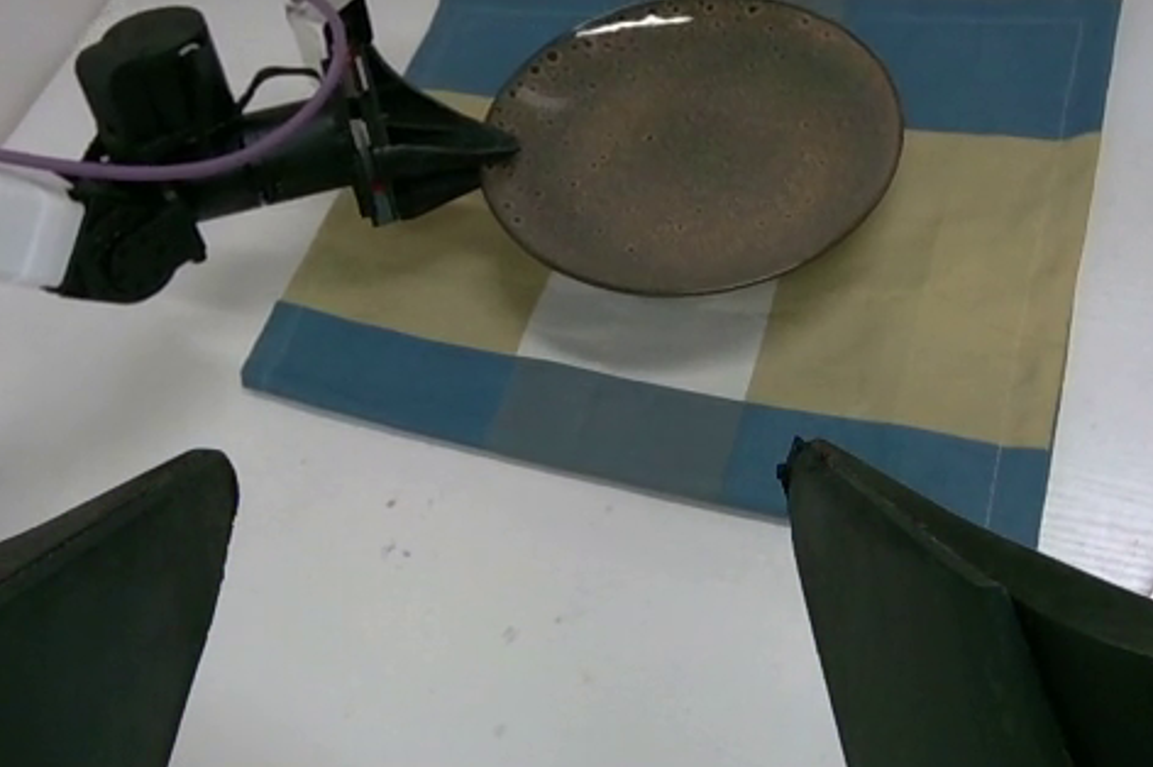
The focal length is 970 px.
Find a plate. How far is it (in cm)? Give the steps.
Location: (709, 135)
Opposite edges: (521, 142), (900, 142)
Size in the image = 900 - 521 = 379 px
Actual size ≈ 22.3 cm
Distance from the camera = focal length × actual size / size in the image = 970 × 22.3 / 379 = 57.1 cm
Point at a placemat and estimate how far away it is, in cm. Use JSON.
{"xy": [909, 350], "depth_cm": 50.0}
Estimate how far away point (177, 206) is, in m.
0.526
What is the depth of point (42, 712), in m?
0.093
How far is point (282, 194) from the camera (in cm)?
56.2
